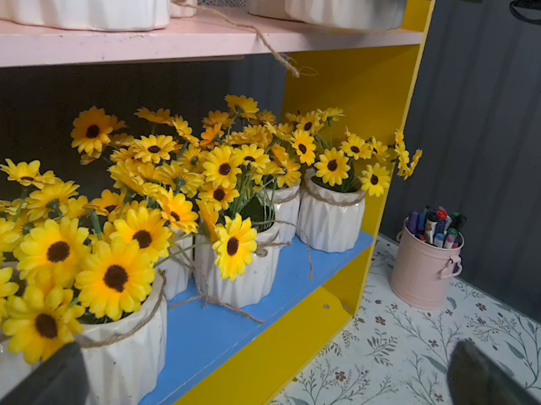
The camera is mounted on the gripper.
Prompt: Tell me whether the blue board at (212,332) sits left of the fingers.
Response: yep

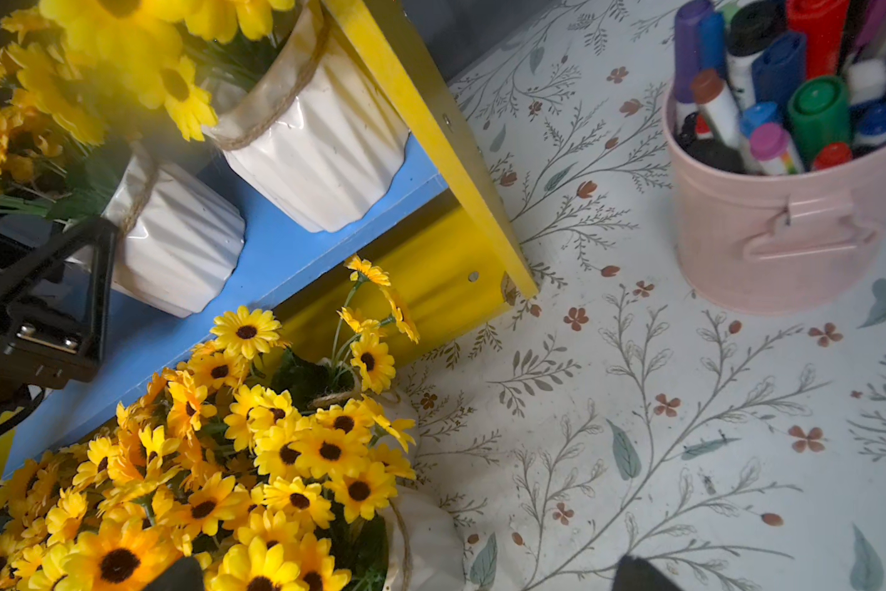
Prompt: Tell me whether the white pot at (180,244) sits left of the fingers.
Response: yep

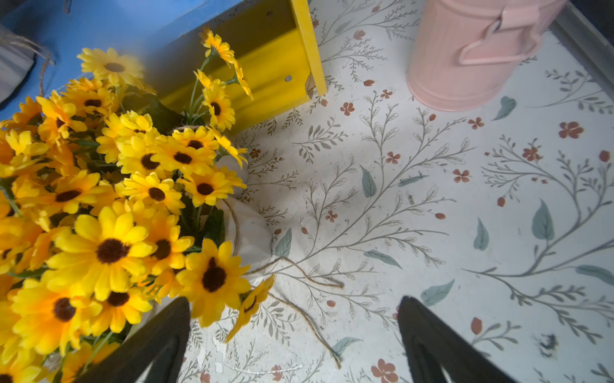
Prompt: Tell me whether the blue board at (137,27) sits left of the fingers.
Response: yep

